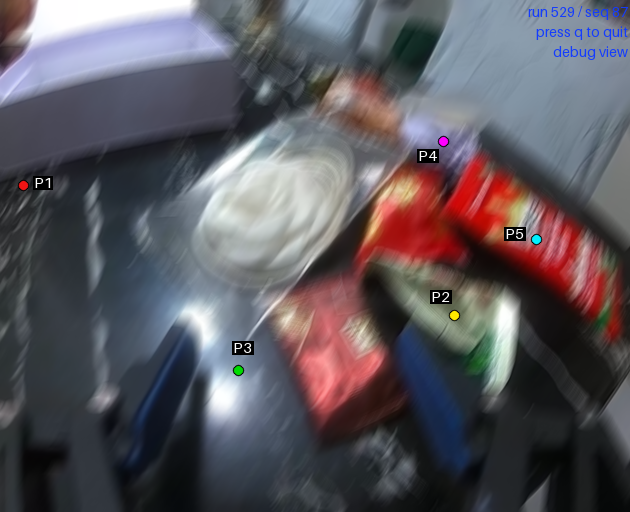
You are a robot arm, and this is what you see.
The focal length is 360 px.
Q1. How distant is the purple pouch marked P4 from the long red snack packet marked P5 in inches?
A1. 3.4 inches

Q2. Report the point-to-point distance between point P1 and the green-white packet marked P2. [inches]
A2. 10.7 inches

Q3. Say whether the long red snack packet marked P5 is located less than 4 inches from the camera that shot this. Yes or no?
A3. No

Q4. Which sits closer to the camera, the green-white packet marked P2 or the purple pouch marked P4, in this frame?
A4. The green-white packet

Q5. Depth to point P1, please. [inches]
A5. 7.3 inches

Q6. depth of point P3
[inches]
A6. 5.0 inches

